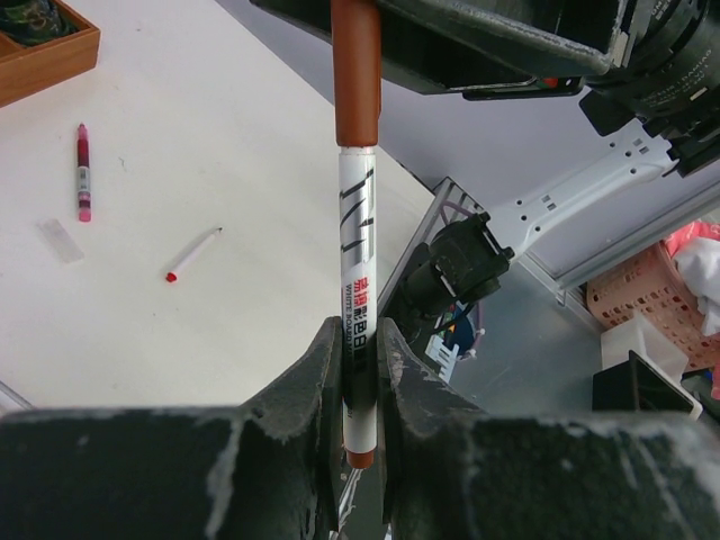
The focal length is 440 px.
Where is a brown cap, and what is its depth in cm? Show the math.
Pixel: (356, 17)
Opposite edges: (334, 73), (380, 72)
Size in the image = √((380 - 334)² + (73 - 72)²) = 46 px
Actual size ≈ 1.1 cm
Distance from the camera = focal length × actual size / size in the image = 440 × 1.1 / 46 = 10.5 cm
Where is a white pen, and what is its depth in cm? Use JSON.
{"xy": [194, 253], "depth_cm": 43.4}
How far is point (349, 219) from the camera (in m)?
0.113
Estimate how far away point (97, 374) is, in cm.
33.8
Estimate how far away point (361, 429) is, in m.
0.131
